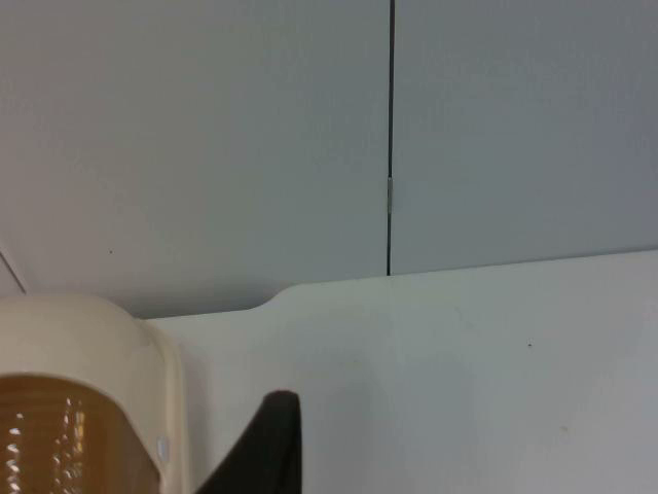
Operator: Say the depth of the grey partition wall @ (206, 133). Tell me briefly.
Robot: 40.6 centimeters or so.
Operator: Which is closer to where the photo was taken from, the point at (351, 96) or the point at (261, 222)? Tell me briefly.
Robot: The point at (351, 96) is the nearer one.
Operator: What is the distance between the camera and the point at (597, 248)? Tell me briefly.
Robot: It's 52.4 centimeters away.
Operator: By how much does the camera's distance to the point at (428, 165) exceed its distance to the point at (221, 28)? Tell me briefly.
Robot: 9.0 centimeters more distance.
Operator: Depth estimate for the point at (327, 107), please. Tell me briefly.
Robot: I'd estimate 40.2 centimeters.
